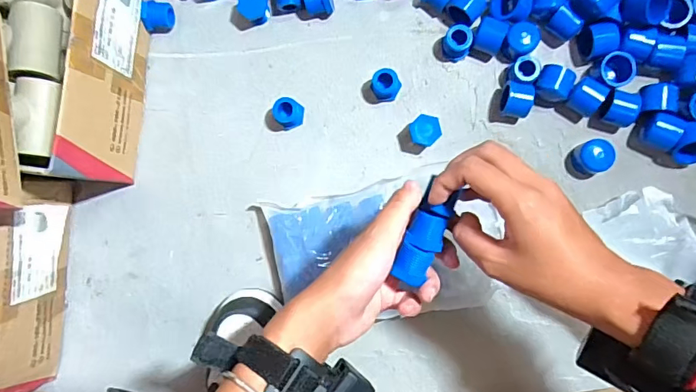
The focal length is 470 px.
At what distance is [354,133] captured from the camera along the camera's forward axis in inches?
18.94

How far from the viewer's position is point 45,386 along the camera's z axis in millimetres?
501

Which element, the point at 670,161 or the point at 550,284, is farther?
the point at 670,161

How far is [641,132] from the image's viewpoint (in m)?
0.437

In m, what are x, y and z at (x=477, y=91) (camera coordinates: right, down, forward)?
(0.129, -0.104, 0.467)

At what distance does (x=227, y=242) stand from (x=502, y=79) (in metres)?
0.327

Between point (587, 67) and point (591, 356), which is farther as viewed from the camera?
point (587, 67)

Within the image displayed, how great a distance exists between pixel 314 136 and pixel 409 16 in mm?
155

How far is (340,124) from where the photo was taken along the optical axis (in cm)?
48.3

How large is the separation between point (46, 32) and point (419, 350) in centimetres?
46.5

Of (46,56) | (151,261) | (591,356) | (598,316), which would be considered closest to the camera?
(598,316)

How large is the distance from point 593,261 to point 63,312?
0.513 m

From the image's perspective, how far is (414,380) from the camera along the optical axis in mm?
463

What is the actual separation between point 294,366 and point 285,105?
26.6 centimetres

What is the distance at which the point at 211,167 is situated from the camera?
49.8 cm

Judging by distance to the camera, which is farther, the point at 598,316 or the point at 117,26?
the point at 117,26

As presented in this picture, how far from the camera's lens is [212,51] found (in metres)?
0.499

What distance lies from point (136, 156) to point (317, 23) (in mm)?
239

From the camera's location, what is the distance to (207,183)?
49.8cm

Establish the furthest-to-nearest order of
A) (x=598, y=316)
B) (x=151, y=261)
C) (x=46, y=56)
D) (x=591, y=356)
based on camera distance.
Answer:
(x=151, y=261) → (x=46, y=56) → (x=591, y=356) → (x=598, y=316)

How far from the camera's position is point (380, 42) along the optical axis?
48.0 centimetres

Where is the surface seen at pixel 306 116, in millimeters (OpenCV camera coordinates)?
(-43, -83, 488)

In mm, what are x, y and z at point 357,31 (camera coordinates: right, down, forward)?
(10, -169, 481)
